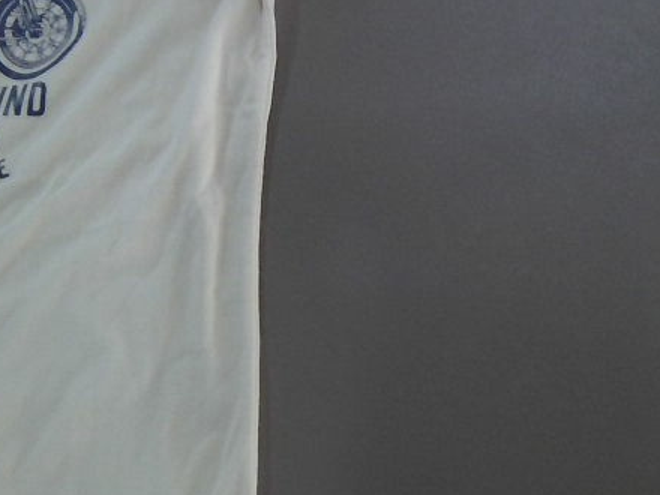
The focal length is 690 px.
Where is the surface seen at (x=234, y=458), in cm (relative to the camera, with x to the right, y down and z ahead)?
(-3.7, 8.3, 27.5)

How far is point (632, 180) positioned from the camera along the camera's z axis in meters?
0.278

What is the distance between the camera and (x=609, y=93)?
0.290m

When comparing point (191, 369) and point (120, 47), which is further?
point (120, 47)

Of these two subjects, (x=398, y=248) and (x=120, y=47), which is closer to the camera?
(x=398, y=248)

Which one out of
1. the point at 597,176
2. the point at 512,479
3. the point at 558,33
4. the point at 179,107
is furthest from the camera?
the point at 179,107

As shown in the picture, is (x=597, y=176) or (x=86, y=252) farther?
(x=86, y=252)

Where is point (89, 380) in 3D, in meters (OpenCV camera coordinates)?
(-0.099, 0.055, 0.294)

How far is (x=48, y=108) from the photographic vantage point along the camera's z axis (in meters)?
0.334

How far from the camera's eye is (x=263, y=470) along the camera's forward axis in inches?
10.79

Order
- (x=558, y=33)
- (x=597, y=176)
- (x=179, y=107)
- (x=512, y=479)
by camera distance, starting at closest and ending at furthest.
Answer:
1. (x=512, y=479)
2. (x=597, y=176)
3. (x=558, y=33)
4. (x=179, y=107)

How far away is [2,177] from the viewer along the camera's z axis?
32.9 centimetres

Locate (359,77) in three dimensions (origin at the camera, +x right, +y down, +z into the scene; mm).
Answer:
(13, -76, 314)

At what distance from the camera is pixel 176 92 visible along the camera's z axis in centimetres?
32.7

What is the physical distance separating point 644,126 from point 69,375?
0.261m

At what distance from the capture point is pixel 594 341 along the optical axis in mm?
263

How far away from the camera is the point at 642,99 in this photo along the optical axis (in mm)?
286

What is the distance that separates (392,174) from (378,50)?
61mm

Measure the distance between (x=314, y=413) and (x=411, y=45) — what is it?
167 millimetres

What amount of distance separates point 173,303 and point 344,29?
0.477ft

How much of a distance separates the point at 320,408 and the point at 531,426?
0.083 meters

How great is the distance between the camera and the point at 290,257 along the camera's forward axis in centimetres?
29.6

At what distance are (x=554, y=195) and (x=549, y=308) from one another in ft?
0.156
